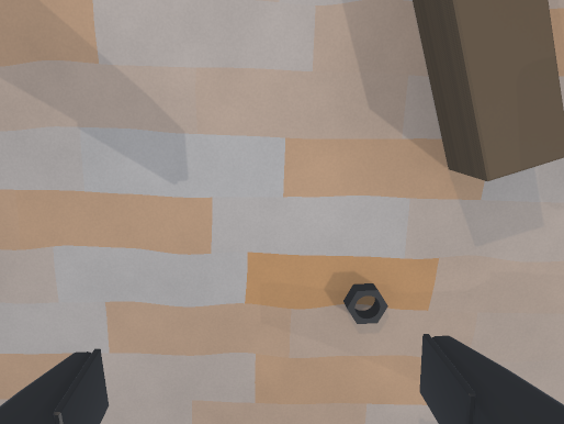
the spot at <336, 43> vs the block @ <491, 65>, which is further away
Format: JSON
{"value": "spot at <336, 43>"}
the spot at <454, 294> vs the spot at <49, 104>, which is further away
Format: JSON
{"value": "spot at <454, 294>"}
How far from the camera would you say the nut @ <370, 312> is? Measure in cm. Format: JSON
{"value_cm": 16.6}
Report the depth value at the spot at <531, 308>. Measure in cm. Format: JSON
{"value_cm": 17.4}
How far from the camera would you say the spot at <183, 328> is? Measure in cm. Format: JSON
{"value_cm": 16.6}
